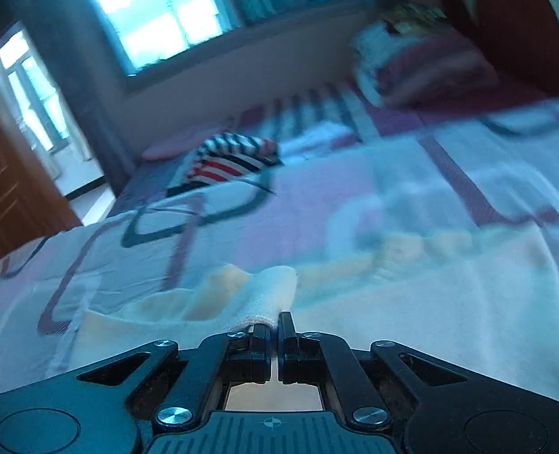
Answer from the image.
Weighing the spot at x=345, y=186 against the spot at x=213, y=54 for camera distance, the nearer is the spot at x=345, y=186.
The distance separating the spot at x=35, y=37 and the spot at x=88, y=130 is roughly 76.3 centimetres.
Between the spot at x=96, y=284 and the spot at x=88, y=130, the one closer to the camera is the spot at x=96, y=284.
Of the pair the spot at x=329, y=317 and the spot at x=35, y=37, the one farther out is the spot at x=35, y=37.
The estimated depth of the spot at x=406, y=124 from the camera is 105.2 centimetres.
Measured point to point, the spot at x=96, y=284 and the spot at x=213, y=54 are 171.6 centimetres apart.
